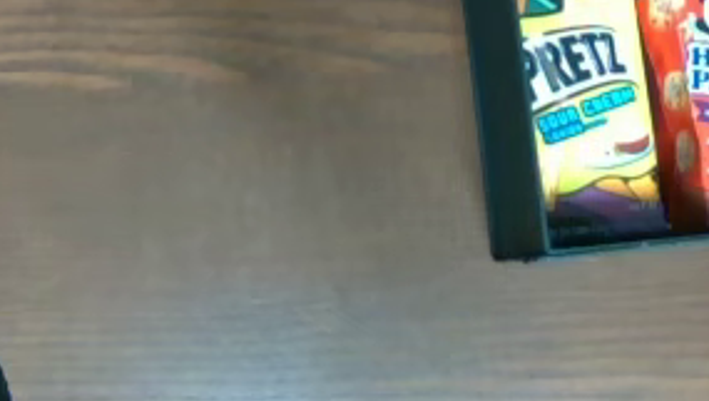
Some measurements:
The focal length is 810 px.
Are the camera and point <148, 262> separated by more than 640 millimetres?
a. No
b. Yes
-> a. No
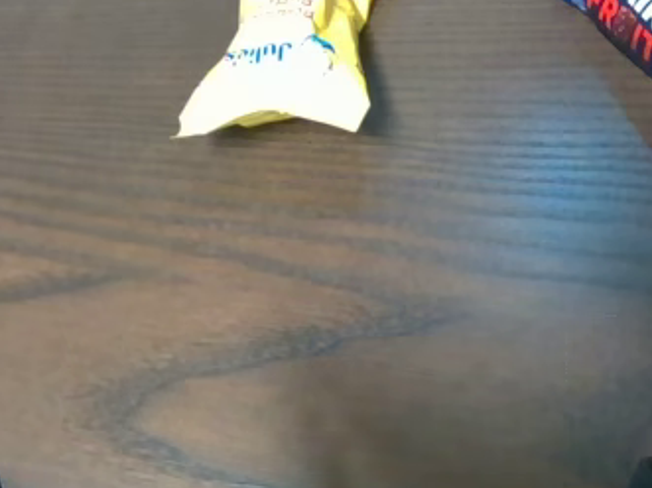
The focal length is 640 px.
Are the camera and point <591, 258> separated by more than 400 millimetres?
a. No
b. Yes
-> a. No
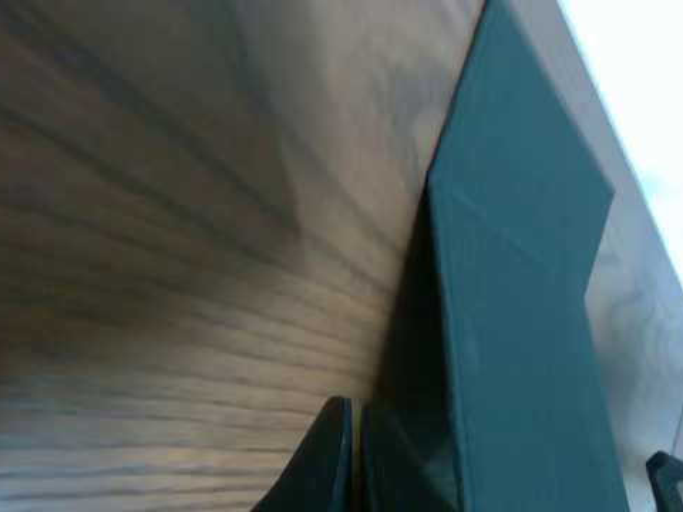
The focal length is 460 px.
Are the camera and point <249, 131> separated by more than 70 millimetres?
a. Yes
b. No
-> a. Yes
